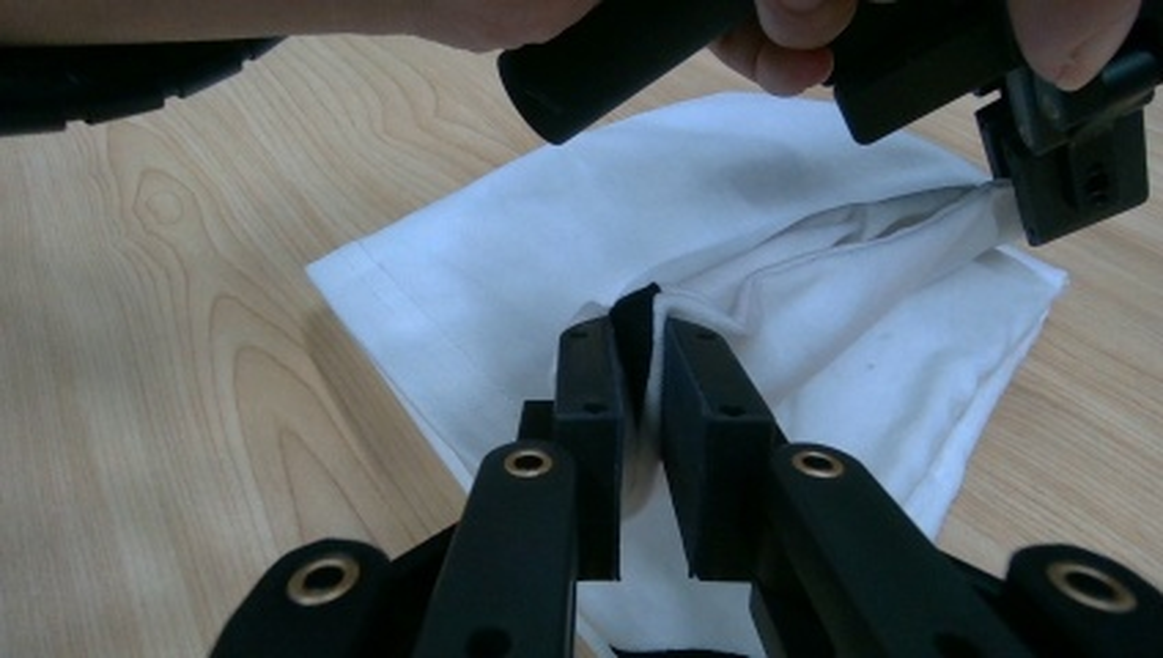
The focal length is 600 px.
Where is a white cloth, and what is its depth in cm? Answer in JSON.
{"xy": [813, 239], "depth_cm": 17.7}
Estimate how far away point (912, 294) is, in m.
0.181
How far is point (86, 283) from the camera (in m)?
0.214
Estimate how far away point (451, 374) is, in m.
0.174
